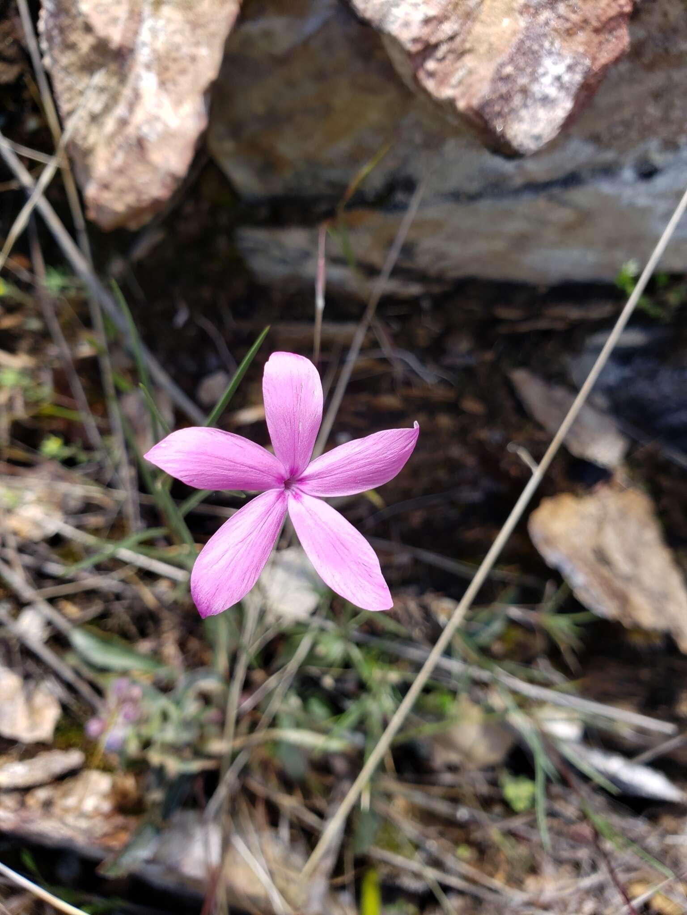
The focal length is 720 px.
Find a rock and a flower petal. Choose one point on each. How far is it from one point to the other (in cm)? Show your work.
Rock: pixel (584, 428), depth: about 15.1 cm
Flower petal: pixel (216, 460), depth: about 8.7 cm
Difference in the image plane: about 6.6 cm
Depth difference = 15.1 - 8.7 = 6.4 cm
Distance = sqrt(difference in the image plane^2 + depth difference^2) = sqrt(6.6^2 + 6.4^2) = 9.2 cm
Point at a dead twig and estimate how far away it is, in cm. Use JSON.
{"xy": [367, 321], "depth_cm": 14.5}
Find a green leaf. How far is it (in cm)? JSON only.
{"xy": [235, 379], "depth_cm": 8.8}
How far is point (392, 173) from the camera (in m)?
0.128
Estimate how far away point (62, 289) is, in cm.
14.9
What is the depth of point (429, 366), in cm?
15.3
